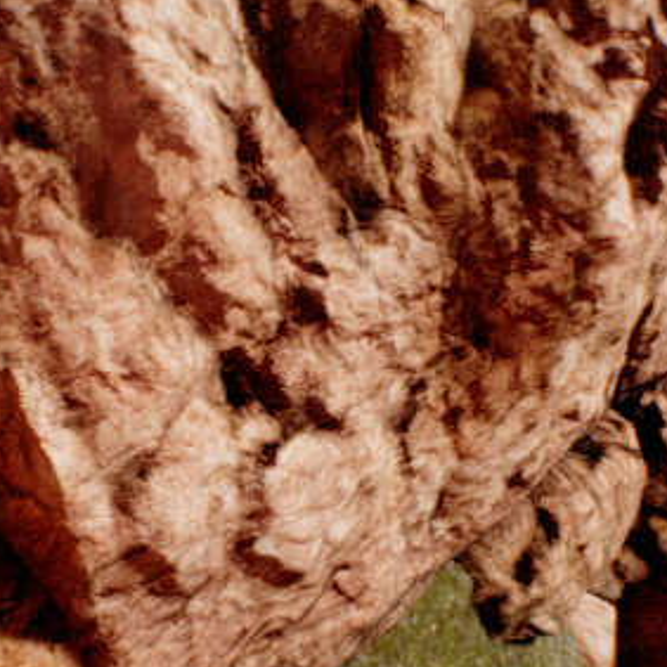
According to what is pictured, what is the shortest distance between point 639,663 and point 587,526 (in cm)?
171

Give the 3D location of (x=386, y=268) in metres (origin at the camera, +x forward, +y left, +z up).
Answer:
(5.32, -0.34, 0.41)

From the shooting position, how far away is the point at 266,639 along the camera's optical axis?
5.81 m

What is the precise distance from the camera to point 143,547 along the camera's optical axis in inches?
193

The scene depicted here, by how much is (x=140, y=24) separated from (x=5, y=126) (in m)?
1.10

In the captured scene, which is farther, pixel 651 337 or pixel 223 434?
pixel 651 337

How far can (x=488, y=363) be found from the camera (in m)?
5.75

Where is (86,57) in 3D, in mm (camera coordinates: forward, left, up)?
(4982, 1602, 1731)

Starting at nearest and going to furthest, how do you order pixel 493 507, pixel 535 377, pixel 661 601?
1. pixel 535 377
2. pixel 493 507
3. pixel 661 601

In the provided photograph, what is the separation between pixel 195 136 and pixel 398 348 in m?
1.96

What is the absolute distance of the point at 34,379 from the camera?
4.81 m

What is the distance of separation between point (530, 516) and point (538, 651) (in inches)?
52.5

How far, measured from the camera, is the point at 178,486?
16.1 feet

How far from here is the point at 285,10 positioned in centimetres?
520

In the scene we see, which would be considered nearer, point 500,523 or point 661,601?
point 500,523

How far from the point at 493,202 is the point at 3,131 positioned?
3296 millimetres

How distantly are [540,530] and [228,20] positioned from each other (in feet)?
17.7

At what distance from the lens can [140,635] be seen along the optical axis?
5.20 m

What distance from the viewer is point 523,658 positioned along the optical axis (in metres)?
7.19

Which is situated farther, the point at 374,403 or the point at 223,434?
the point at 374,403

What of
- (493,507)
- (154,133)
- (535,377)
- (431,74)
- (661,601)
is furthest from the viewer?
(661,601)

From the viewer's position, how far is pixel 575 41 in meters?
5.49

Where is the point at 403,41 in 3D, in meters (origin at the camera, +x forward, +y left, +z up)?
(5.14, -0.41, 1.81)
